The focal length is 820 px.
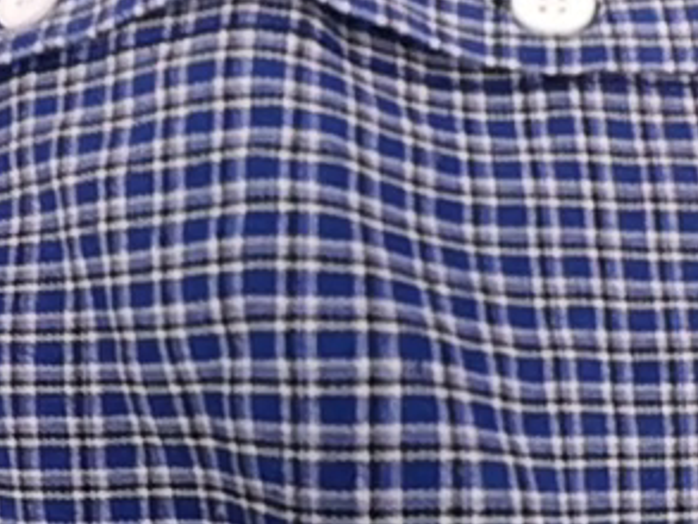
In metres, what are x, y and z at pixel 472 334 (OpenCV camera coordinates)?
(0.015, 0.009, 0.101)

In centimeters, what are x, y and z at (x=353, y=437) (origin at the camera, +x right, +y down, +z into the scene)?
(0.1, 2.1, 9.7)

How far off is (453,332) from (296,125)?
0.110 feet

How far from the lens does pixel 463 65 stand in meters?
0.11

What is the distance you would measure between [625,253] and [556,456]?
2.8 cm

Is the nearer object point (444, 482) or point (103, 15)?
point (444, 482)

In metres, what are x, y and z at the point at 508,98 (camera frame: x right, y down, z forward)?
(0.022, -0.023, 0.112)

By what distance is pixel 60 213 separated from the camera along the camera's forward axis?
11.3cm

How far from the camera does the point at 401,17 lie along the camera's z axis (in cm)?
11.3

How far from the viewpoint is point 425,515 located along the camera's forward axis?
0.09 meters

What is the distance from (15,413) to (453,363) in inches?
2.41

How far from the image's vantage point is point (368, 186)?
106 mm

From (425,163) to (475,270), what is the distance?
16 millimetres

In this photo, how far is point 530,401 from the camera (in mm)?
99

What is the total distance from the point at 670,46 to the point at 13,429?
0.355ft

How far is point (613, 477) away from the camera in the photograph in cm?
9.6

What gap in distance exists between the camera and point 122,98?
4.40 inches

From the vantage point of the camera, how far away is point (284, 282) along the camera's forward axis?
0.10 m
